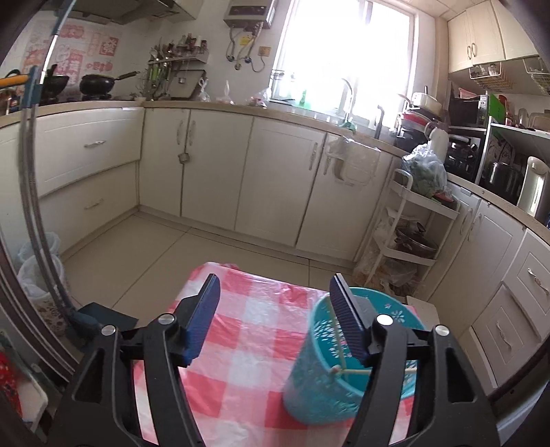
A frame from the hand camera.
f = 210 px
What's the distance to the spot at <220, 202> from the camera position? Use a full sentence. The range from the camera to the spot at <220, 202> is 118.0 cm.
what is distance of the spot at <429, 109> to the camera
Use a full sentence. The distance between the camera and the spot at <429, 109> comes out to 98.2 cm.
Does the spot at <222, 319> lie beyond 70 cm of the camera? no
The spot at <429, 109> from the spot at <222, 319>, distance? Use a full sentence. The spot at <222, 319> lies at a distance from the spot at <429, 109> of about 161.0 cm.
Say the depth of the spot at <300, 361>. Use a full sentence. The range from the camera to the spot at <300, 361> is 15.7 cm.
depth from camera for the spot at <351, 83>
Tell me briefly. The spot at <351, 83> sits 129.2 cm from the camera.
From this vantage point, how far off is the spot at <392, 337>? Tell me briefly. The depth of the spot at <392, 337> is 6.2 cm.
